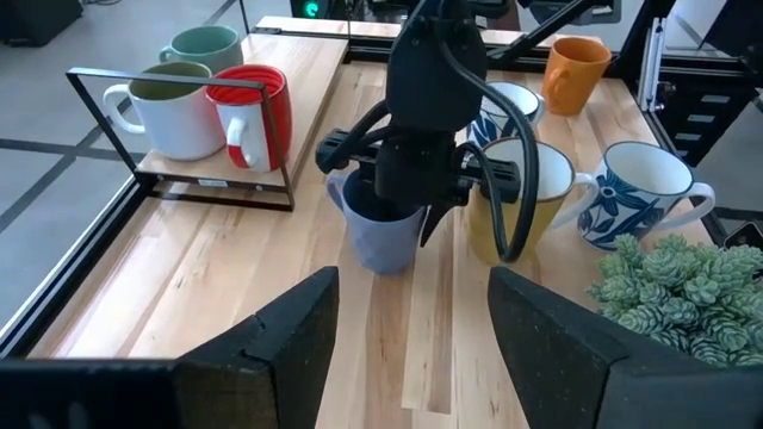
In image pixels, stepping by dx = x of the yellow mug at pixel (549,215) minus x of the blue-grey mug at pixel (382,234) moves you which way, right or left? right
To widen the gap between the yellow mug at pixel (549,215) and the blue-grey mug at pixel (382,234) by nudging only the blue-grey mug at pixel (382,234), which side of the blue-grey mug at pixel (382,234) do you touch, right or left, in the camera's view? right
